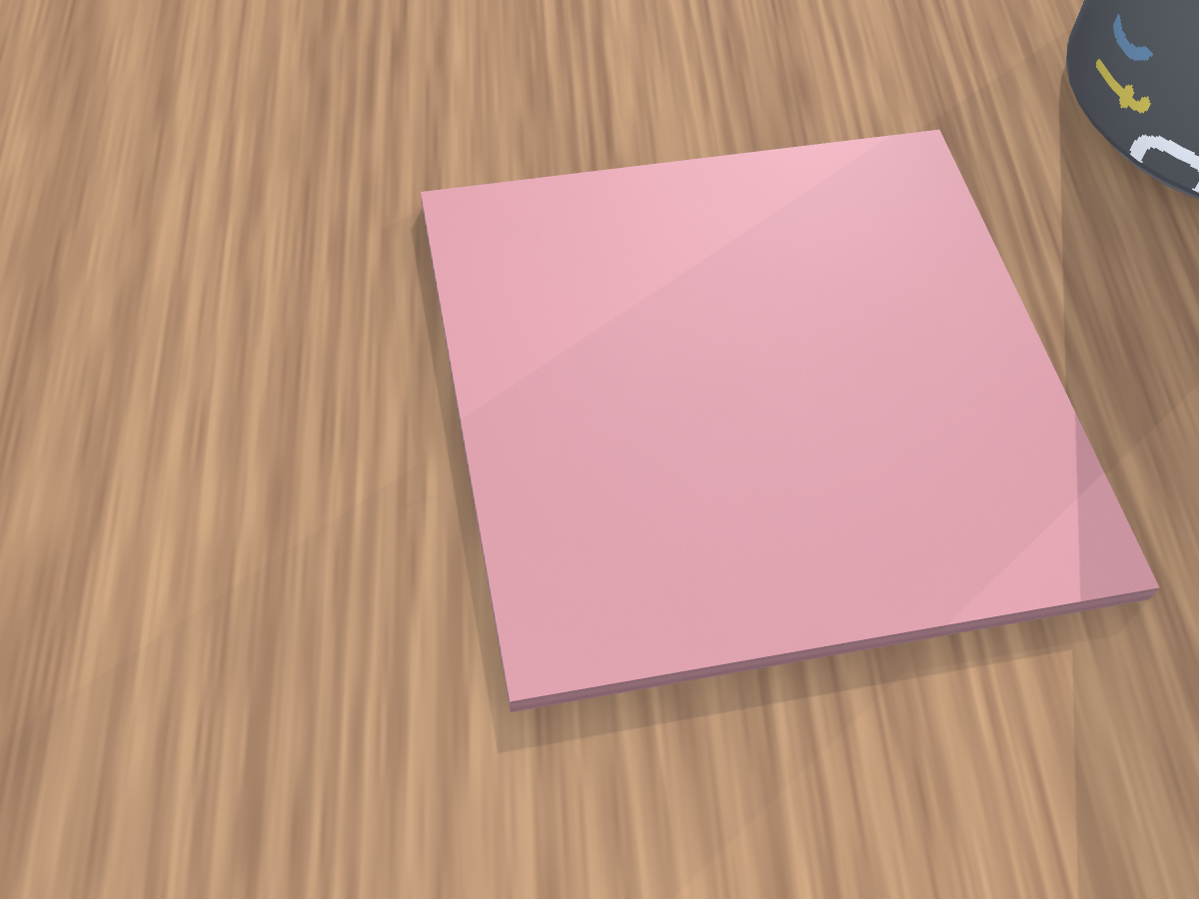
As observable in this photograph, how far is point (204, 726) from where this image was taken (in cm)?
17.7

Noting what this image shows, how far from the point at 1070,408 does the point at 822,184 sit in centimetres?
5.8

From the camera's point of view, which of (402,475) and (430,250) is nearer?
(402,475)

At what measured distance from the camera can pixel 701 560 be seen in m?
0.19

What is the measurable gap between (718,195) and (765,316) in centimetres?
2.7

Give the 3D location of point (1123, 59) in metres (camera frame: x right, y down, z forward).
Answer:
(0.091, -0.068, 0.228)

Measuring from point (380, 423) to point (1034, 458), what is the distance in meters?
0.10

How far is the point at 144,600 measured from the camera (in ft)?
0.61

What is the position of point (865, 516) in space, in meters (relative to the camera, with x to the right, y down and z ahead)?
(0.039, 0.010, 0.194)

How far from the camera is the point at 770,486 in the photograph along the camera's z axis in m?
0.20

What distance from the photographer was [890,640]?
0.608 ft

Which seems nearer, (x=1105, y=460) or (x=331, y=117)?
(x=1105, y=460)

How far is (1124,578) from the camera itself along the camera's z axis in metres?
0.19

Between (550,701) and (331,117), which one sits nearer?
(550,701)

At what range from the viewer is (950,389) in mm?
207

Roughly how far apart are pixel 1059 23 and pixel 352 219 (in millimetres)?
146

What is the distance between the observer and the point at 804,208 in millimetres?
227
